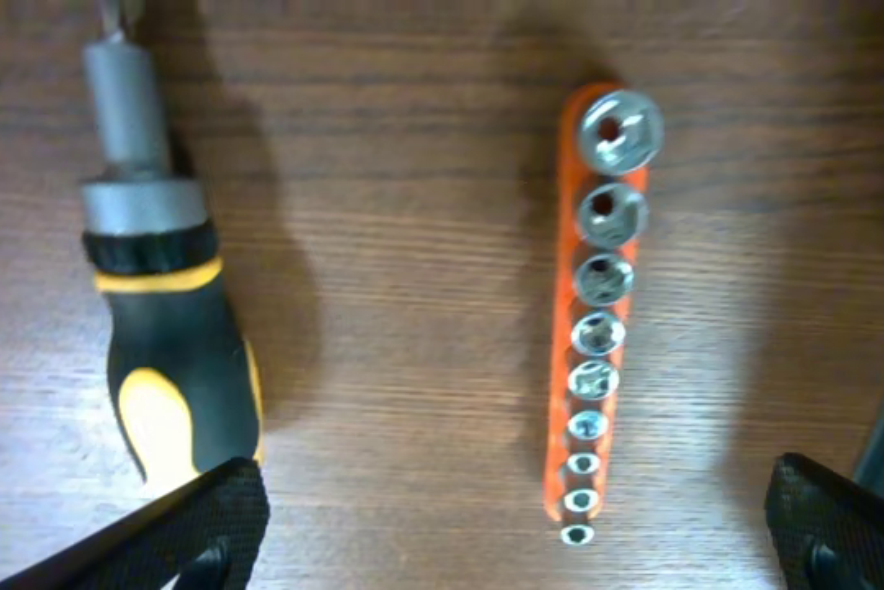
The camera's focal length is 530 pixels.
tool tip to the orange socket rail near <599, 312>, distance please
Tell me briefly. The fingertips are 4.3 centimeters from the orange socket rail near <599, 312>.
up or down in the picture so the gripper points at the yellow-and-black screwdriver near <167, 312>
Tell me briefly. Go up to aim at the yellow-and-black screwdriver near <167, 312>.
Which way is the yellow-and-black screwdriver near <167, 312> from the fingertips, left or right, and how far? Tell me briefly. It comes to 7.4 centimeters to the left.
How far ahead of your fingertips is the yellow-and-black screwdriver near <167, 312>, counting only the way the gripper faces? Tell me briefly. I'd say 2.9 centimeters.
